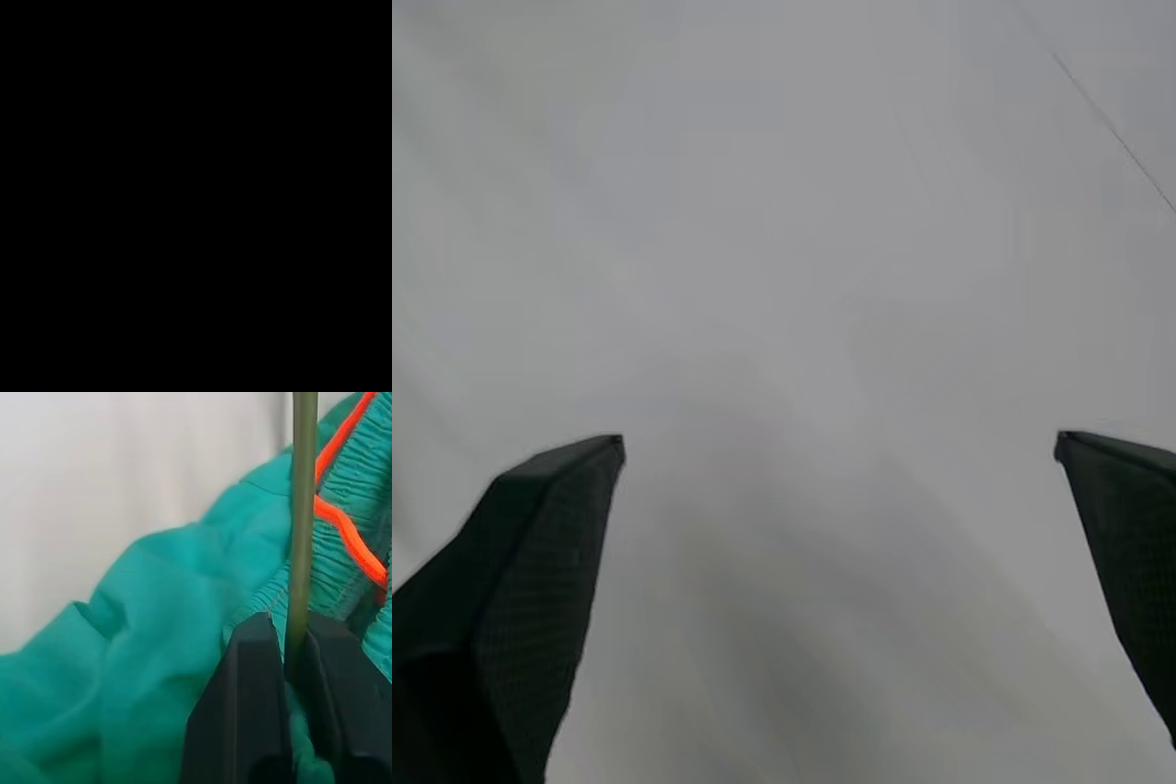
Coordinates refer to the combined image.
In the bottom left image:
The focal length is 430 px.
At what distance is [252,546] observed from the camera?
120mm

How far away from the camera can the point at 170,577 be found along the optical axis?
0.116m

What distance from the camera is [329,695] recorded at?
0.211 ft

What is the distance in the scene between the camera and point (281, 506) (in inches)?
5.07

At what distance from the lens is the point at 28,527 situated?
0.169m

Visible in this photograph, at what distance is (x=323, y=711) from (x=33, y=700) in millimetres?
68

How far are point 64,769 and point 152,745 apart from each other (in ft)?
0.067

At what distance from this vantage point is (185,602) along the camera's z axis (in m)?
0.109

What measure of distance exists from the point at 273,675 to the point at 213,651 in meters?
0.033

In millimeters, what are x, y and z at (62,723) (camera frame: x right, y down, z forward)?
(-28, 29, 97)

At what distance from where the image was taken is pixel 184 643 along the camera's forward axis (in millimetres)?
101

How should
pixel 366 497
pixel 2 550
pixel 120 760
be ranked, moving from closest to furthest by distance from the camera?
pixel 120 760, pixel 366 497, pixel 2 550

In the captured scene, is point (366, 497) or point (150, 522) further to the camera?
point (150, 522)

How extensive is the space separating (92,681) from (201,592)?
1.31 inches

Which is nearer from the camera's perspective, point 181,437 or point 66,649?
point 66,649

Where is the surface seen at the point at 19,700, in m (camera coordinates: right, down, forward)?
(-0.040, 0.026, 0.104)

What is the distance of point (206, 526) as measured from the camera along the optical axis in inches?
5.38

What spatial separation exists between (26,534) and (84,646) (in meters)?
0.075

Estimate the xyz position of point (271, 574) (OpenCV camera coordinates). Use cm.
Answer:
(2.0, -0.4, 11.5)

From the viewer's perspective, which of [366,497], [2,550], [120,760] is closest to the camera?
[120,760]

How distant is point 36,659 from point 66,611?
16mm

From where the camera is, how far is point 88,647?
0.355ft

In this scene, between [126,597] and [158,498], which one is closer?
[126,597]
